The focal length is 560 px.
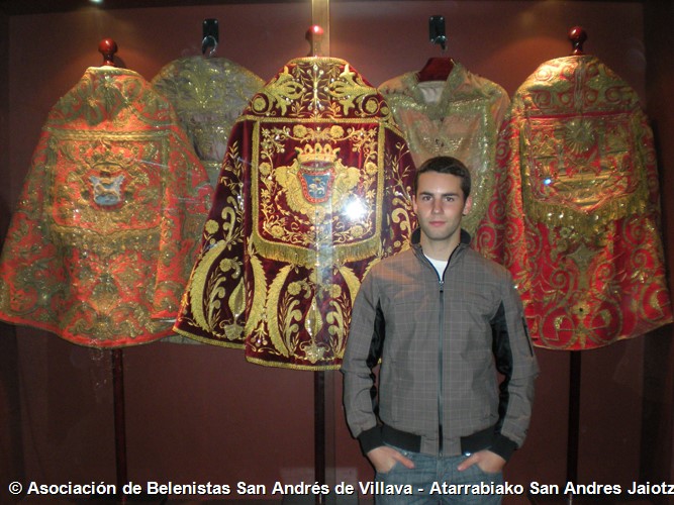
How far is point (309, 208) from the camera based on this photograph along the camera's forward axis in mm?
2178

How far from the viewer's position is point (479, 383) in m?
1.72

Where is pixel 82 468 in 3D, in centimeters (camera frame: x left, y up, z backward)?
(123, -104, -270)

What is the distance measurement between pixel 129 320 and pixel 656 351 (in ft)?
7.57

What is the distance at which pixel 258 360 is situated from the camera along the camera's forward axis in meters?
2.14

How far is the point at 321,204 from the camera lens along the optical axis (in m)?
2.18

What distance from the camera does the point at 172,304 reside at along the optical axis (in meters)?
2.31

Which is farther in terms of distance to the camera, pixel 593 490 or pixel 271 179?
pixel 593 490

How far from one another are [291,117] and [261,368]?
128 cm

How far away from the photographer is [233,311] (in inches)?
87.8

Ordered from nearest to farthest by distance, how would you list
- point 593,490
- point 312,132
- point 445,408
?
1. point 445,408
2. point 312,132
3. point 593,490

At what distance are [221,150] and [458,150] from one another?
1043mm

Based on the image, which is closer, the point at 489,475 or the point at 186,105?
the point at 489,475

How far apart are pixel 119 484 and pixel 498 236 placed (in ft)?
6.73

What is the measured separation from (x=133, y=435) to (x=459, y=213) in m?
2.02

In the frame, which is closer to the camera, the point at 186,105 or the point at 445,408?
the point at 445,408

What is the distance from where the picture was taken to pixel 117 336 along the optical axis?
238 centimetres

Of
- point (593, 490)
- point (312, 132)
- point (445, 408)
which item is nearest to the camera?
point (445, 408)

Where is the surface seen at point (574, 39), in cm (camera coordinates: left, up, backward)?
(-99, 89, -234)

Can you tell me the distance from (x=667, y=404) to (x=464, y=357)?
51.2 inches

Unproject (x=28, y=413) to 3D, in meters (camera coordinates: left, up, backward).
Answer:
(1.46, -0.76, -2.65)

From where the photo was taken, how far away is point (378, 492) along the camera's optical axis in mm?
1838

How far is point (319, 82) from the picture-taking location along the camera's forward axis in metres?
2.19
